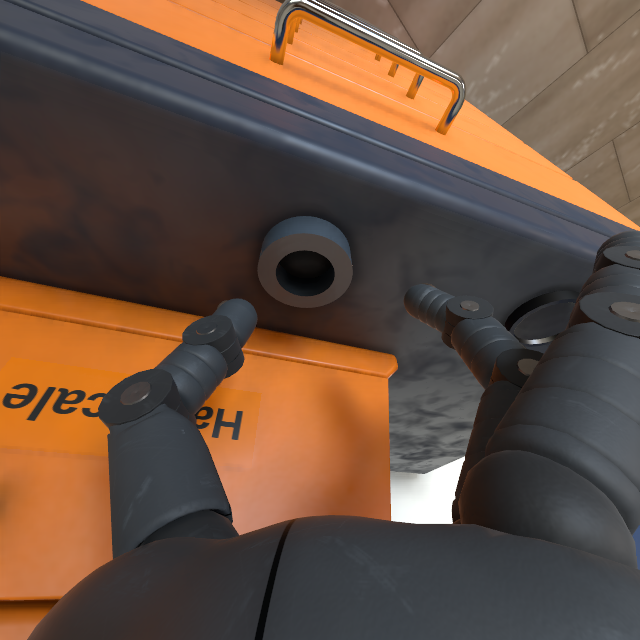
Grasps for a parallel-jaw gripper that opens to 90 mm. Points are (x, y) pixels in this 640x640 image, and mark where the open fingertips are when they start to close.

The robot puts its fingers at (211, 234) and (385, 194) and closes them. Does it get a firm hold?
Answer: No

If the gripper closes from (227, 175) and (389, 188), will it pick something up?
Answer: No

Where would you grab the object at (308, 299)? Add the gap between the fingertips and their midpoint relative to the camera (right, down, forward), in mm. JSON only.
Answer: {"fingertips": [[240, 257], [370, 263]], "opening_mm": 69, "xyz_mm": [-7, -32, 154]}

